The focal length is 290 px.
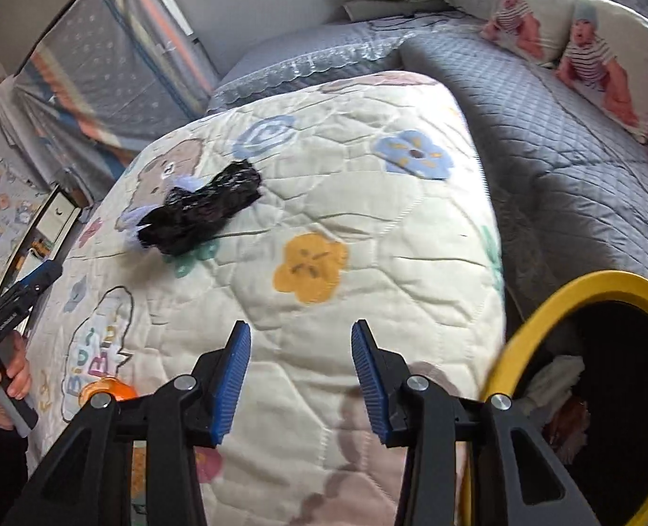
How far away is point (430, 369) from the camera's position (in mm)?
158

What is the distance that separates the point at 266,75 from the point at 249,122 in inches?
36.20

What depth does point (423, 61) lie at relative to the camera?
2.521 ft

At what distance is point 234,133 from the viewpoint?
43.7cm

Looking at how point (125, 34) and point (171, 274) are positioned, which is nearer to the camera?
point (171, 274)

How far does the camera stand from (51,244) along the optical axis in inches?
72.84

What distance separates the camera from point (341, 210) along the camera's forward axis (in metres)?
0.245

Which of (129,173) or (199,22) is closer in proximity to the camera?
(129,173)

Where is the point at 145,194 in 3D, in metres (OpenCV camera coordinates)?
(-0.317, -0.120, 0.440)

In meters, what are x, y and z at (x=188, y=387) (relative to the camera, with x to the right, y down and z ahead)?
(-0.038, 0.036, 0.072)

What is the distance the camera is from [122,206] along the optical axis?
1.503ft

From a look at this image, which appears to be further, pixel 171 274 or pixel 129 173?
pixel 129 173

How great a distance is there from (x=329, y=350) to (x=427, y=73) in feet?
3.079

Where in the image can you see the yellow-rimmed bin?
[555,307]

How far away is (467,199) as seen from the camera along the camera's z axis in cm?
23.9

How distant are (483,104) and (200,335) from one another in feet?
2.240

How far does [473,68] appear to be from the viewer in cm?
61.4

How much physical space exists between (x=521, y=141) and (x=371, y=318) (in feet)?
1.604
